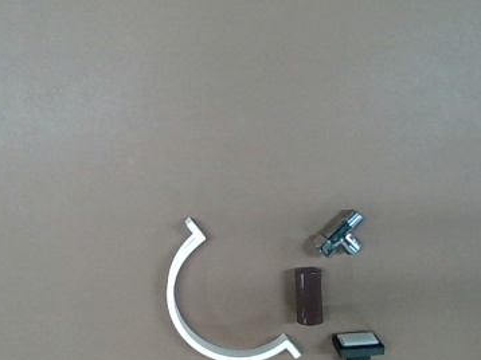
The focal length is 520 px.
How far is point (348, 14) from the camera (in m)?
0.554
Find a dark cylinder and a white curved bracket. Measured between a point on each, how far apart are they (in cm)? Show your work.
Dark cylinder: pixel (307, 278), depth ≈ 57.1 cm
White curved bracket: pixel (235, 356), depth ≈ 58.5 cm
Gap across the image ≈ 11.7 cm
Depth gap = 58.5 - 57.1 = 1.4 cm
Straight-line distance = sqrt(gap across the image^2 + depth gap^2) = sqrt(11.7^2 + 1.4^2) = 11.8 cm
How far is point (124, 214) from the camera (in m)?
0.586
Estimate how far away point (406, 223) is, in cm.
58.8
